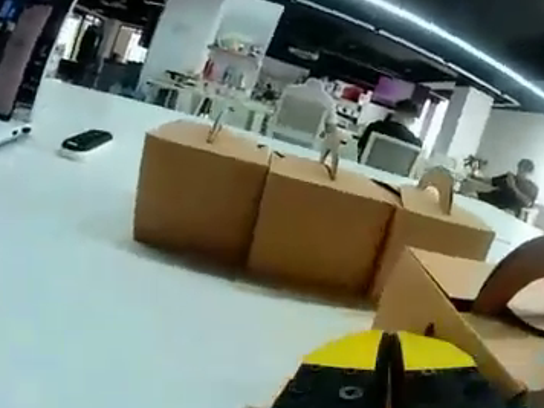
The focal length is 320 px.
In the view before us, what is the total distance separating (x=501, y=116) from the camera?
4.527 meters

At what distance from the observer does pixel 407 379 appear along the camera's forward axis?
75mm

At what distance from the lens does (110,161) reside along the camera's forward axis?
39.0 cm

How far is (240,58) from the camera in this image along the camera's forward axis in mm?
3611

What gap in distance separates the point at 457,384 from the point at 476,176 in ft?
13.990

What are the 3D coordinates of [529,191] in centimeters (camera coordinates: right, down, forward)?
(274.7, -10.3, 267.4)

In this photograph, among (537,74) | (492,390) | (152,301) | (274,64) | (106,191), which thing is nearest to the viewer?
(492,390)

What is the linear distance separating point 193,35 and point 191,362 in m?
4.998

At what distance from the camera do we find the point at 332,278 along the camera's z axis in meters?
0.243

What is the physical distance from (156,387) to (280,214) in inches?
5.61

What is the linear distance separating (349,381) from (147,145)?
20.0cm

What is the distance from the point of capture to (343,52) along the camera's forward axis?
481.7 centimetres

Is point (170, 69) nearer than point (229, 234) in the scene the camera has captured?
No

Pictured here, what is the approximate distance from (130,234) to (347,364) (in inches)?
8.36

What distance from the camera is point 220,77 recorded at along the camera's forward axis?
11.953 ft

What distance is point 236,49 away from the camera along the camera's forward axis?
140.99 inches

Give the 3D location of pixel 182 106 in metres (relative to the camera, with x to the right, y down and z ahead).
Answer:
(-1.315, -1.291, 4.255)

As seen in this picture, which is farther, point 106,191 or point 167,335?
point 106,191

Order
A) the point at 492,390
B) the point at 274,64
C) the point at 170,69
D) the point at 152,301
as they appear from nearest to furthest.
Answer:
the point at 492,390 < the point at 152,301 < the point at 170,69 < the point at 274,64

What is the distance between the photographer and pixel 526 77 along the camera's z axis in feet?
10.635

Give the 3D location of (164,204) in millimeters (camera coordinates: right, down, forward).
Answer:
(-82, 1, 234)

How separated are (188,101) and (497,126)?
203.32 inches

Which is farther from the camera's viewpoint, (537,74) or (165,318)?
(537,74)
